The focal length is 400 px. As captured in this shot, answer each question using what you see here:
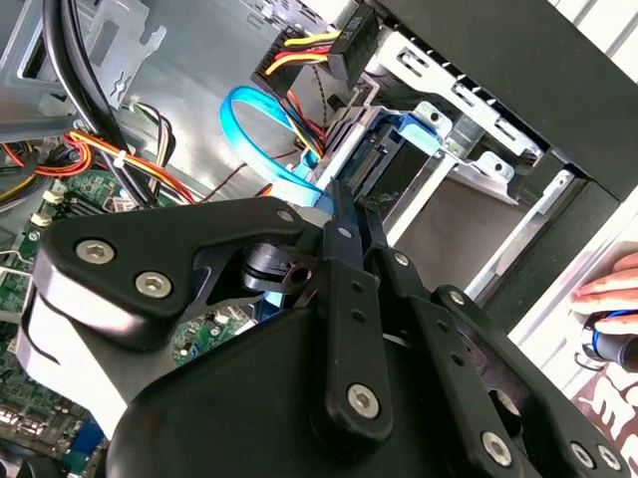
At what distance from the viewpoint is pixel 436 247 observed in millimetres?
262

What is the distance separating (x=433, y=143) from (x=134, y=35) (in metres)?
0.188

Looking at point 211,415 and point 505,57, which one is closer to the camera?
point 211,415

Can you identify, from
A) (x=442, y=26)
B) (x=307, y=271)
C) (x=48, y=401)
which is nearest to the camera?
(x=307, y=271)

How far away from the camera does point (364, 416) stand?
0.062m

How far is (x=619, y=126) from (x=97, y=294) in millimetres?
182

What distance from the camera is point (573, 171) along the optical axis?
0.519 ft

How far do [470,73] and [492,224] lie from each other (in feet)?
0.281

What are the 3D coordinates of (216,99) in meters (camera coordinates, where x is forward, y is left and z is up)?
(0.298, 0.077, 0.105)

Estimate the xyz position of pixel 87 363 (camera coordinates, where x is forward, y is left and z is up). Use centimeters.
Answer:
(6.8, 4.0, -2.2)

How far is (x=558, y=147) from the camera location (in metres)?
0.150

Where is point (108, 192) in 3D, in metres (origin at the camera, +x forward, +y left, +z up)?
(0.296, 0.158, 0.033)

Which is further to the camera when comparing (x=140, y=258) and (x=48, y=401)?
(x=48, y=401)

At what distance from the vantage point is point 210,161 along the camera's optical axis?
12.31 inches

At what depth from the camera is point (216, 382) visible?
64 mm

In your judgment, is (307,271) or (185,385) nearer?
(185,385)

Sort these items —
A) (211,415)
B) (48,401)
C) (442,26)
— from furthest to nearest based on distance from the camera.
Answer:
(48,401) > (442,26) > (211,415)

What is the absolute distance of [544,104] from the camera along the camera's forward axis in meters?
0.145

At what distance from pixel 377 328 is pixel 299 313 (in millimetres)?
18

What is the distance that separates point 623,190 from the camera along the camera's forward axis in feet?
0.515

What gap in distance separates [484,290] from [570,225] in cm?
4.3

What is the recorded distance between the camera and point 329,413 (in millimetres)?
61

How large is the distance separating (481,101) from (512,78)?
12 mm
